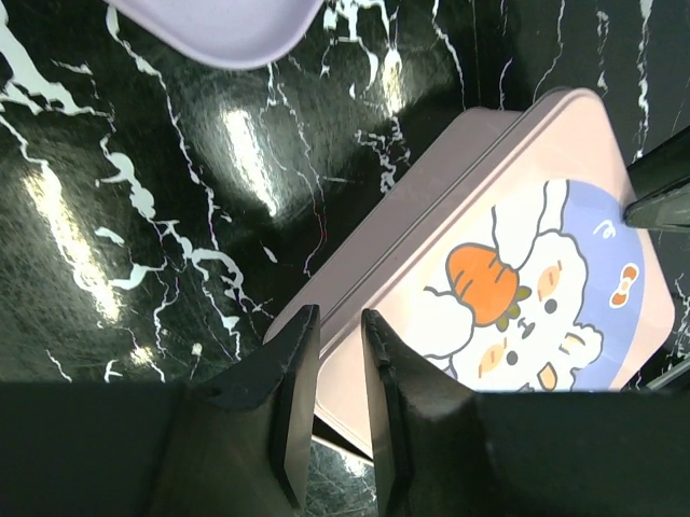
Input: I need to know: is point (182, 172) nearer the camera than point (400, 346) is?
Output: No.
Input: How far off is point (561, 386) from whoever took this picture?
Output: 228 mm.
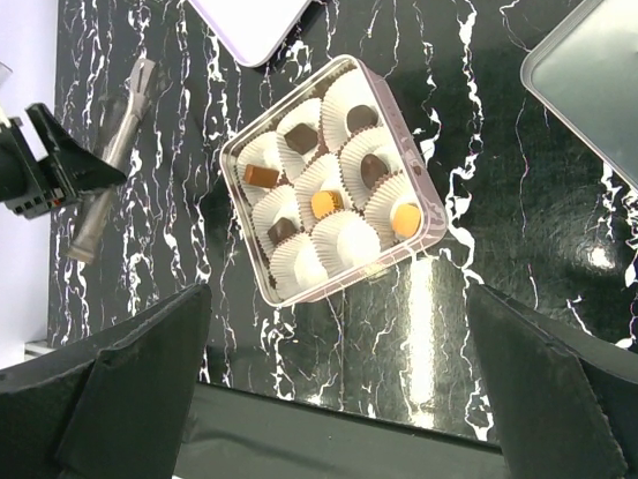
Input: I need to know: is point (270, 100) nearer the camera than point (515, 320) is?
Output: No.
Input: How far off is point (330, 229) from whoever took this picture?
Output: 435 mm.
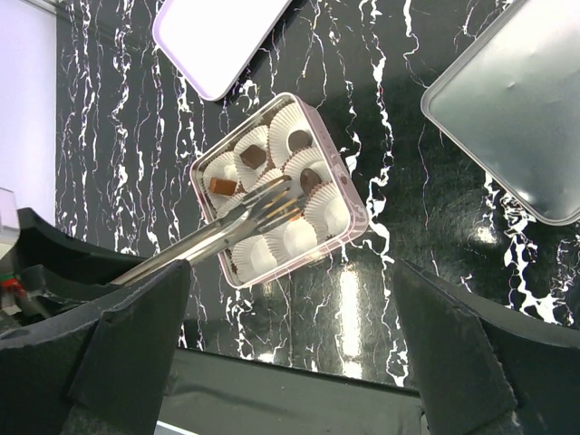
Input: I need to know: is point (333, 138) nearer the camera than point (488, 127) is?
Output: No.
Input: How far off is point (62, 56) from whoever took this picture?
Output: 766 mm.
